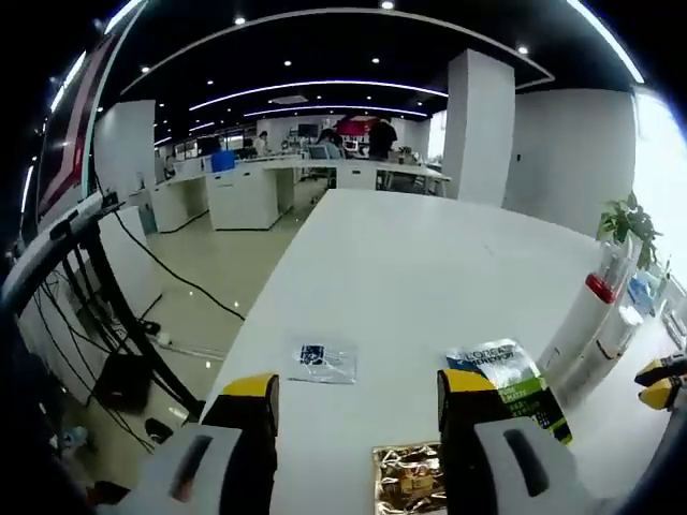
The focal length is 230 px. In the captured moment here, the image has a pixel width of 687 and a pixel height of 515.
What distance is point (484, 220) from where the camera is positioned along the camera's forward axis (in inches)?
26.87

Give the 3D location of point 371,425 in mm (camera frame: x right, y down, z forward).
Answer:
(15, 124, 152)

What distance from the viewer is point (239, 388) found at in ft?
0.257

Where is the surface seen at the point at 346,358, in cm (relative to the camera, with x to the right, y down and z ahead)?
(-0.7, 8.6, 21.2)

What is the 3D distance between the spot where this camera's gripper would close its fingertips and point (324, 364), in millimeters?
93

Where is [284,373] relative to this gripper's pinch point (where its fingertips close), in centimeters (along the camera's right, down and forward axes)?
(-6.1, 4.5, 6.6)

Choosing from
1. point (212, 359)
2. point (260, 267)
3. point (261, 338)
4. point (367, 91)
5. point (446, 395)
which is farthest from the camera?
point (367, 91)

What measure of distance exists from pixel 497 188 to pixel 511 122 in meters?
0.892

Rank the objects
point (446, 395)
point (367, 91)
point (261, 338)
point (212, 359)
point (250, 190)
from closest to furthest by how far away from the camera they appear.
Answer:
1. point (446, 395)
2. point (261, 338)
3. point (212, 359)
4. point (250, 190)
5. point (367, 91)

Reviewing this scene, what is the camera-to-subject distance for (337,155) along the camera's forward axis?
9.078 feet

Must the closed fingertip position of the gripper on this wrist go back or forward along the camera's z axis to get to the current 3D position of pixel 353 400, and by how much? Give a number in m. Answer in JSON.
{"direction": "forward", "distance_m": 0.048}

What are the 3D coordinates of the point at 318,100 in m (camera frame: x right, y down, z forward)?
(-0.787, -3.820, 3.965)

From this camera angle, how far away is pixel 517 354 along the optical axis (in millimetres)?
205

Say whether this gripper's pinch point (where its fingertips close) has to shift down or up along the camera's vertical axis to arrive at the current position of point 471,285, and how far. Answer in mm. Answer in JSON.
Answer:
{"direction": "up", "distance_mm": 27}

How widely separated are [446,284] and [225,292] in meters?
1.522

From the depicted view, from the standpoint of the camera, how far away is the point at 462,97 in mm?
1823

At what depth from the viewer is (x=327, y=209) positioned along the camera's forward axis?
2.081 feet

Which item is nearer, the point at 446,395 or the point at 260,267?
the point at 446,395

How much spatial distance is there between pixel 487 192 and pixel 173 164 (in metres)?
3.960

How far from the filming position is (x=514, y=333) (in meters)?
0.239

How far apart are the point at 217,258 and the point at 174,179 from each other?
151.4cm

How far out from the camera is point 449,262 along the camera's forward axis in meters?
0.393

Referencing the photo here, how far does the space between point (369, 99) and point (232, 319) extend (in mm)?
5213

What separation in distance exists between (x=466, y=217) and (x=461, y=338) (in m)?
0.571

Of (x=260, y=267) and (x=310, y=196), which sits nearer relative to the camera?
(x=260, y=267)

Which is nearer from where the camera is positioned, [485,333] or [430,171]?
[485,333]

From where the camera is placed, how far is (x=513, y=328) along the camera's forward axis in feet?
0.807
